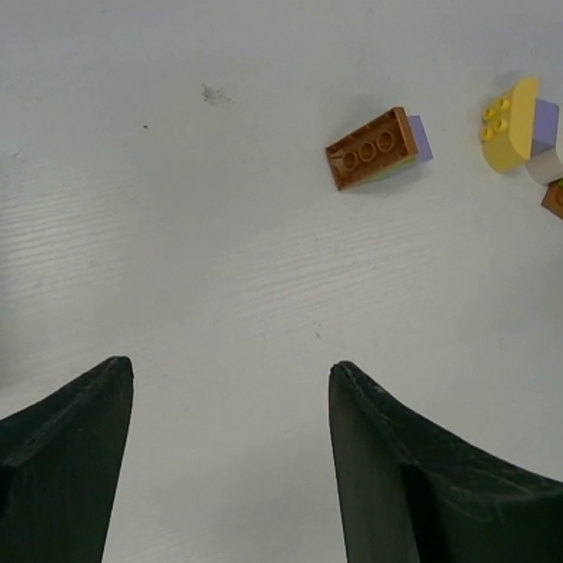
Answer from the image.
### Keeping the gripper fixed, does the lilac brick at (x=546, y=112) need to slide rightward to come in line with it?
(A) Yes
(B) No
B

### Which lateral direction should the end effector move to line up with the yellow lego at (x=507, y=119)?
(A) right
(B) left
A

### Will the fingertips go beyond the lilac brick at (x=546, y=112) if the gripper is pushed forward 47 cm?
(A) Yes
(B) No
A

